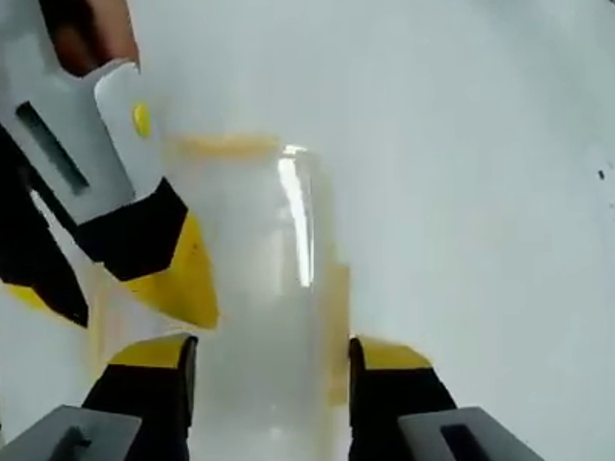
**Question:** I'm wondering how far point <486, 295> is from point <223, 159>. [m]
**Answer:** 0.213

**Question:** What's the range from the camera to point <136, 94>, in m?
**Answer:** 0.058

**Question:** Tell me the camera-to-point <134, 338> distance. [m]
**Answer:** 0.187

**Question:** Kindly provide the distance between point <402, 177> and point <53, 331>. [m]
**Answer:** 0.283

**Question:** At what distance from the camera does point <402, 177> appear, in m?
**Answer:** 0.224

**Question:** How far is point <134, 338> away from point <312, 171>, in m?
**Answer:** 0.167

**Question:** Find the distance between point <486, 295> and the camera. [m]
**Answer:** 0.208

